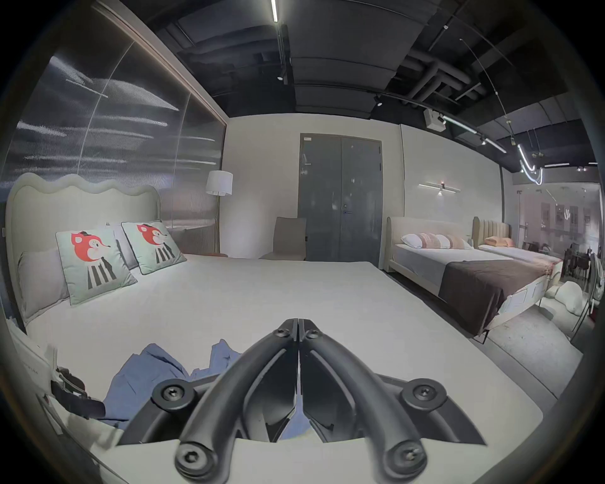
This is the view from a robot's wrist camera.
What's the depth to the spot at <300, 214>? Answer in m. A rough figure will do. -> 2.90 m
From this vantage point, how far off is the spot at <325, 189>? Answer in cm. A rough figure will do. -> 284 cm
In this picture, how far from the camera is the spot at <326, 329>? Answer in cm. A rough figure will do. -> 50 cm
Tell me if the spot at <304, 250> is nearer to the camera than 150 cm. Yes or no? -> No
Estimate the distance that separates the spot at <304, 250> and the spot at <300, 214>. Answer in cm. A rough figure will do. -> 106 cm
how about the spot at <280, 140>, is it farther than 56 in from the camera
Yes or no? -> Yes
